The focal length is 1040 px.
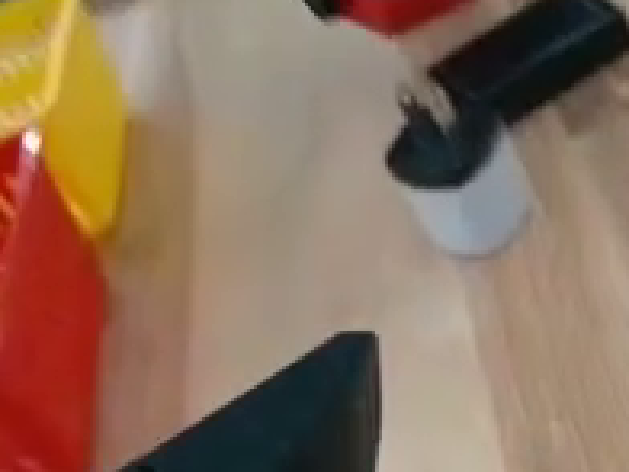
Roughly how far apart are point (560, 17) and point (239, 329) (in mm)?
142

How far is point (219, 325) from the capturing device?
1.092ft

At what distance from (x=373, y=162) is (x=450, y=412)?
0.378 feet

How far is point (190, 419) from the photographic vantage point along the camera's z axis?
0.310 meters

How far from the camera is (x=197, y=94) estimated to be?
0.445m

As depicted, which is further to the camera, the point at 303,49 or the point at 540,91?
the point at 303,49

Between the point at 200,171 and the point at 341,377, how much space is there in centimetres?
31.1

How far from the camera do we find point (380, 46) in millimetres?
404

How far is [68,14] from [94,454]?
0.572 ft

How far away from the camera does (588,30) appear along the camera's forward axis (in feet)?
1.054

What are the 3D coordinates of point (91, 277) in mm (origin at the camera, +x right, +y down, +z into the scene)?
(-71, 13, 365)

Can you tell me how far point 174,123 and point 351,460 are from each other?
1.156ft

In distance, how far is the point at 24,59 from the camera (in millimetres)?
459

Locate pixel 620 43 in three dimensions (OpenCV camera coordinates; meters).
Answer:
(0.099, -0.062, 0.324)

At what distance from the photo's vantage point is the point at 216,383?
31.5 centimetres

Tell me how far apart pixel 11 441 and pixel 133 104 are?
0.203 meters

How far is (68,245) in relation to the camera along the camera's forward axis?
1.150 feet

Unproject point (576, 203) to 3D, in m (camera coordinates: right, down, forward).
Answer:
(0.075, -0.009, 0.293)

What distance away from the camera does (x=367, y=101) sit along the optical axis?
0.381 metres
